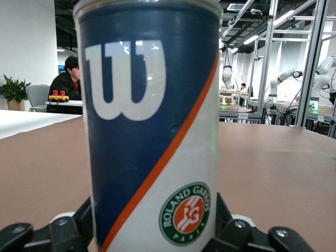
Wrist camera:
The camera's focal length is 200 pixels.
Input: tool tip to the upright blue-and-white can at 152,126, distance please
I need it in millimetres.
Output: ~104mm
